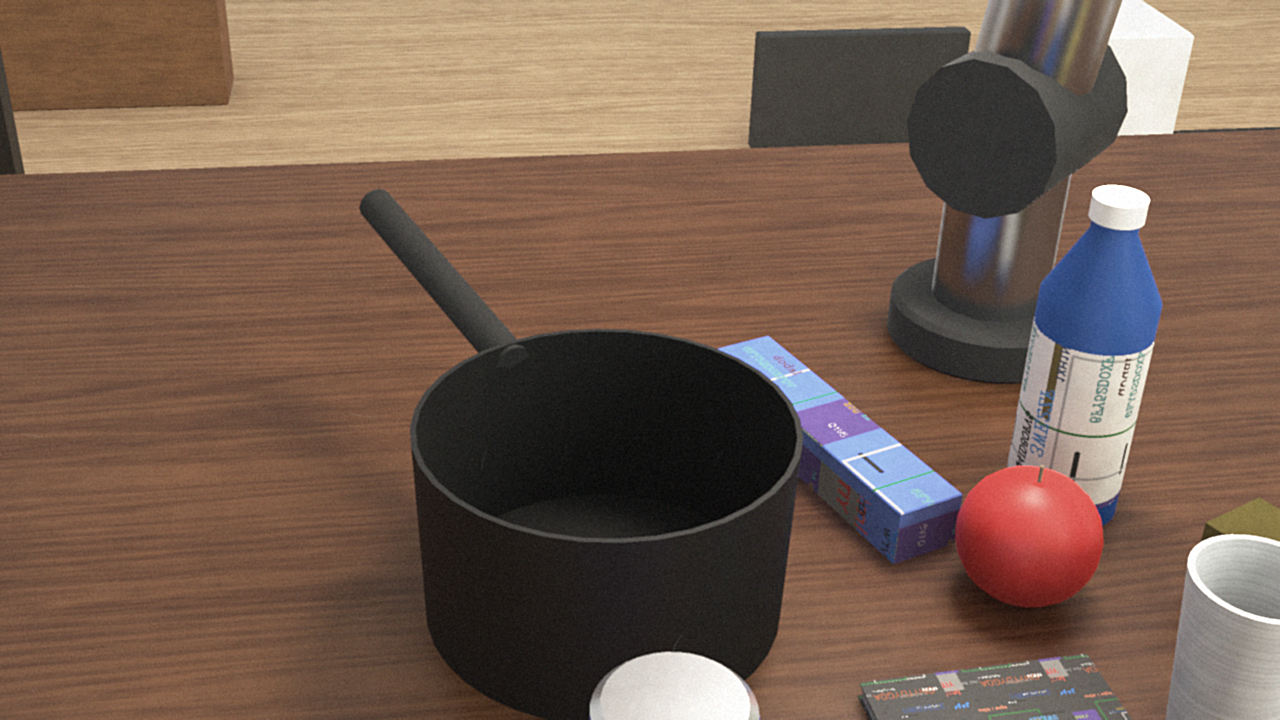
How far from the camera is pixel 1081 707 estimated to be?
29.43 inches

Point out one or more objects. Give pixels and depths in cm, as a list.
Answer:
- box [860, 462]: 88.3 cm

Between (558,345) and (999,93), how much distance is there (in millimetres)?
331

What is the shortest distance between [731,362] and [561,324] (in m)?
0.287

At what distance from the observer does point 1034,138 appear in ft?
3.095

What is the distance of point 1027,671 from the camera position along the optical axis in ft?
2.524

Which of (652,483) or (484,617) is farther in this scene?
(652,483)

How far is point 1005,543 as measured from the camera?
79.2 cm

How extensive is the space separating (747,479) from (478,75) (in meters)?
2.690

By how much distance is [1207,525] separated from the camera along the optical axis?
0.823 m

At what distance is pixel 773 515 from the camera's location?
28.56 inches

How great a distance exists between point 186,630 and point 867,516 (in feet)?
1.259

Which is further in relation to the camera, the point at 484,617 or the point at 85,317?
the point at 85,317

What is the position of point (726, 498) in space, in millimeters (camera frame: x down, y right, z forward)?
(80, 50, 868)

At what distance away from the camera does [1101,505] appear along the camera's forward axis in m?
0.886

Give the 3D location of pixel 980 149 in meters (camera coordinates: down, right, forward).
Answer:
(-0.136, 0.220, 0.970)

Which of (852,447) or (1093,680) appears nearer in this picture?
(1093,680)

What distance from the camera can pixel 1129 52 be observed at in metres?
2.029
